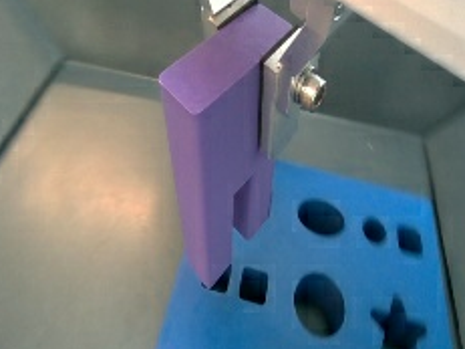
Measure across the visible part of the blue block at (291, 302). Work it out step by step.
Real size: about 23.4 cm
Edges: (172, 302), (445, 302)
Size in the image = 445 - 172 = 273 px
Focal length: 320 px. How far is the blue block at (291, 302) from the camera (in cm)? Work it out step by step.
Depth = focal length * real size / size in the image = 320 * 23.4 / 273 = 27.4 cm
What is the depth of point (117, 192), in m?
0.369
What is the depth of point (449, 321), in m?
0.309
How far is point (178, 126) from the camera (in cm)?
12.4
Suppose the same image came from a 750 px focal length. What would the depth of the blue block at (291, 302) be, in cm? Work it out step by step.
Depth = focal length * real size / size in the image = 750 * 23.4 / 273 = 64.3 cm
